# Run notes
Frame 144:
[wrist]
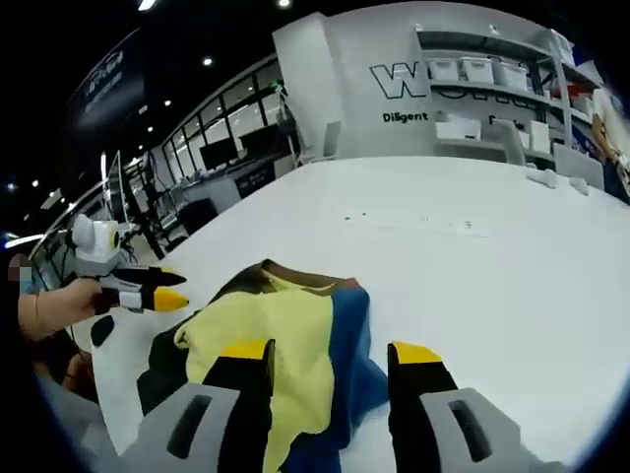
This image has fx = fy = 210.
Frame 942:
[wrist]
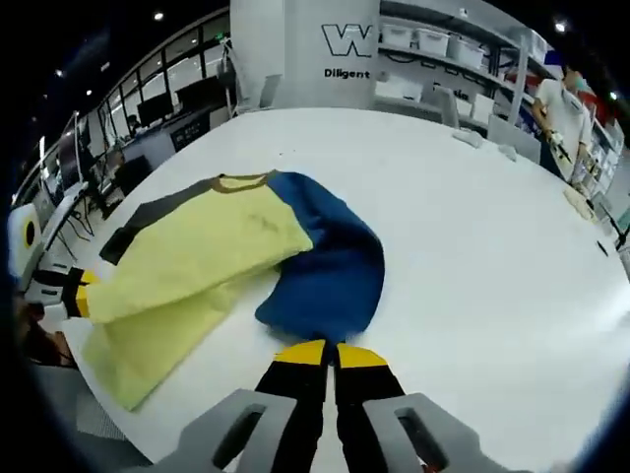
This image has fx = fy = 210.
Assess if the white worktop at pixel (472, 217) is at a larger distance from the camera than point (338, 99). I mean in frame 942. No.
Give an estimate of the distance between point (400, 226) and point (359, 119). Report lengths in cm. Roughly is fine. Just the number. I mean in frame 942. 61
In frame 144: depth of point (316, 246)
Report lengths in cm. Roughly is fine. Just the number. 34
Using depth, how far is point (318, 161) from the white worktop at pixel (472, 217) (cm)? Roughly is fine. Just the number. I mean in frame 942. 32
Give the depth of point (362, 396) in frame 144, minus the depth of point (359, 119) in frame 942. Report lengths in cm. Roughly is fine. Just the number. -55
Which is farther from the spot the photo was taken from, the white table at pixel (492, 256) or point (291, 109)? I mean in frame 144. point (291, 109)
